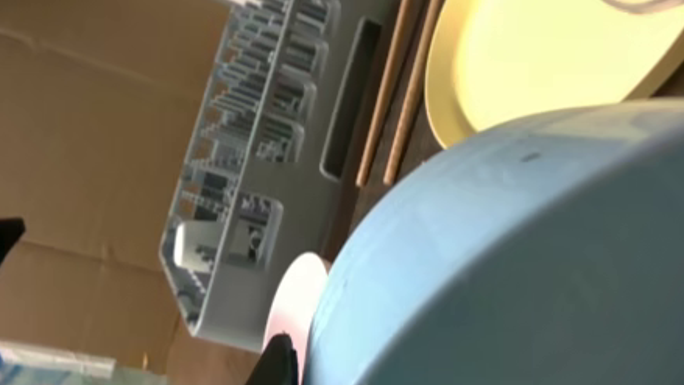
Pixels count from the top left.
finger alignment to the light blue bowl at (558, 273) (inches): 2 to the right; 0 up
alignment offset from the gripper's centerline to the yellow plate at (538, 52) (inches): 5 to the right; 1 up
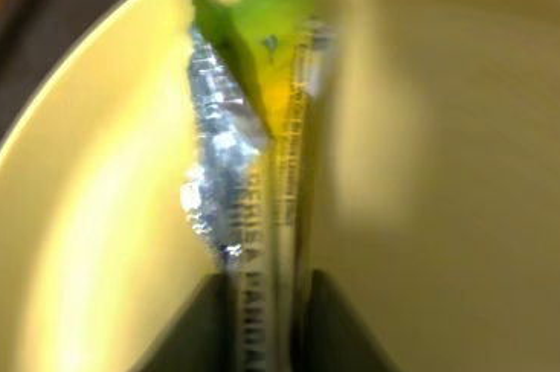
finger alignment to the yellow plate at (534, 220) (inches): 2 to the right; 1 up
